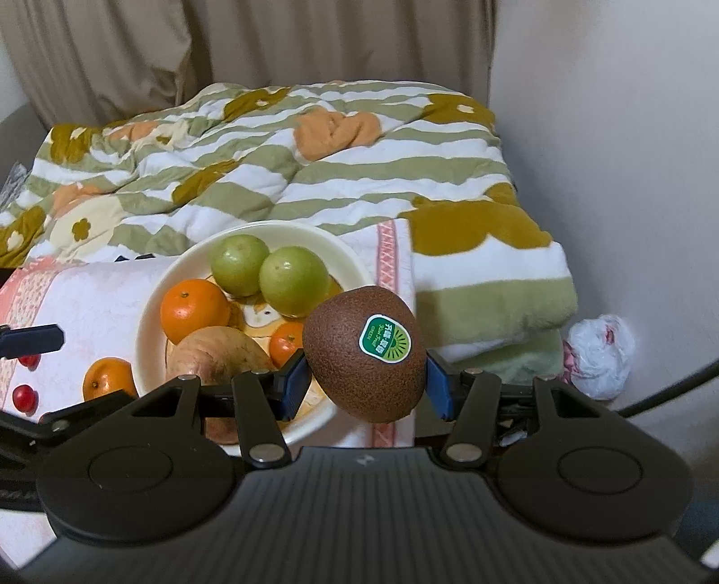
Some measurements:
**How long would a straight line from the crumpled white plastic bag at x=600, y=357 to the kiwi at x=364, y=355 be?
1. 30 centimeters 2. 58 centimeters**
2. 58 centimeters

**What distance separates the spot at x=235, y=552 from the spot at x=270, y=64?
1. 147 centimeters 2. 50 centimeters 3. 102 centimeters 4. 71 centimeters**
1. 147 centimeters

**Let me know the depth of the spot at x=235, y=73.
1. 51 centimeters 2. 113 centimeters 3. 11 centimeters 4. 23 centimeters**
2. 113 centimeters

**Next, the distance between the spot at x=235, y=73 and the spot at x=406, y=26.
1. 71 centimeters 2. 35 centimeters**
1. 71 centimeters

